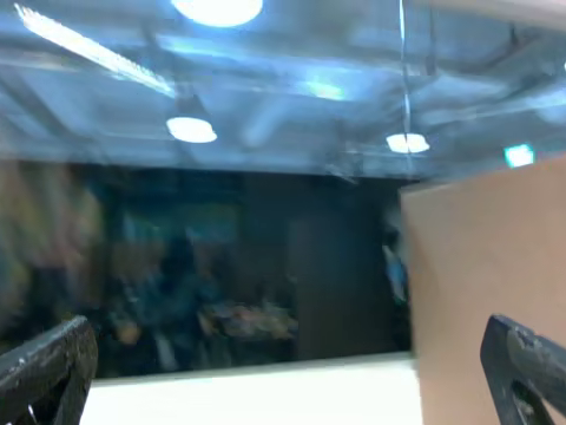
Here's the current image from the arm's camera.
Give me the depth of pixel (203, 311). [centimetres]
About 83.6 centimetres.

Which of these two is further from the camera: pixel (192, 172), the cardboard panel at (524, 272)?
pixel (192, 172)

